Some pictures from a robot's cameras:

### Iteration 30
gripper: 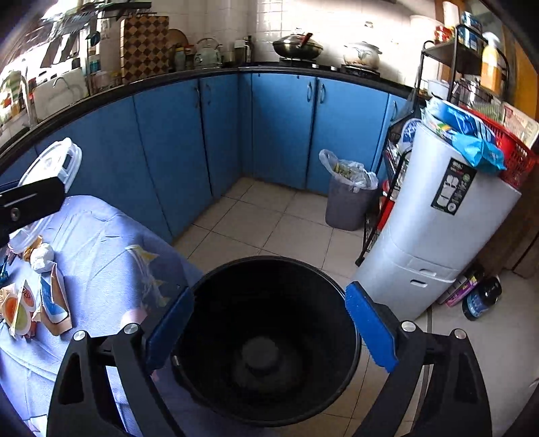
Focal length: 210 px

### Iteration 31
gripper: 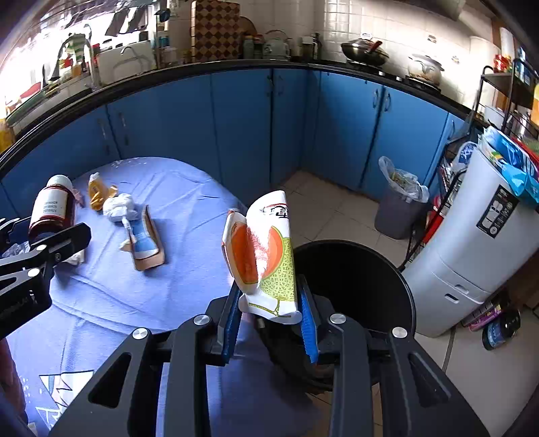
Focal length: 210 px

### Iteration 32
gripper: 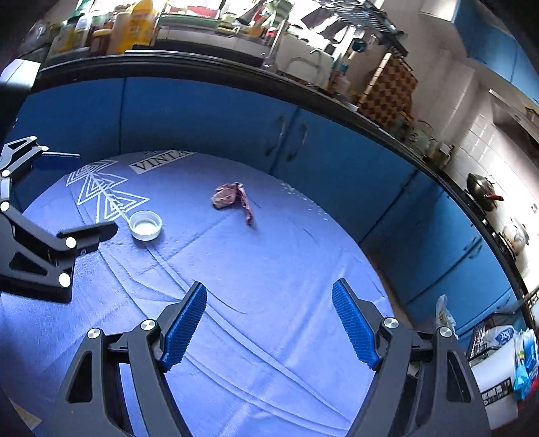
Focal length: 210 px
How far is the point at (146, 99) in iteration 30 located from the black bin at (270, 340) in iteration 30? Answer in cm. 82.9
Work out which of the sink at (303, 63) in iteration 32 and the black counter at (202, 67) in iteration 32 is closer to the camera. black counter
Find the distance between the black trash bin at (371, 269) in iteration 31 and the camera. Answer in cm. 30.4
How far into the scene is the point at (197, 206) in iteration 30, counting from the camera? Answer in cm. 108.0
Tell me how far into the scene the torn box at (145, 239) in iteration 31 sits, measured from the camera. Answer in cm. 20.8
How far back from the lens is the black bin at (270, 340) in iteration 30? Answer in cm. 37.5
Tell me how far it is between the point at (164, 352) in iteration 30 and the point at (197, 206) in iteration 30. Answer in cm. 108.3
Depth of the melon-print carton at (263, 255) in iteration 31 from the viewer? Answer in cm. 11.2
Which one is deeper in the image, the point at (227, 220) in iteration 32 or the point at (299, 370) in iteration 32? point at (227, 220) in iteration 32
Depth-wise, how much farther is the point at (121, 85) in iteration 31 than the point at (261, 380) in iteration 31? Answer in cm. 21.1
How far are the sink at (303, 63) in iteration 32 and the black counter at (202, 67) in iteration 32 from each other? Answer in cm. 63.9
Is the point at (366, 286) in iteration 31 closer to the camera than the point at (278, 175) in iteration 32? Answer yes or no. Yes
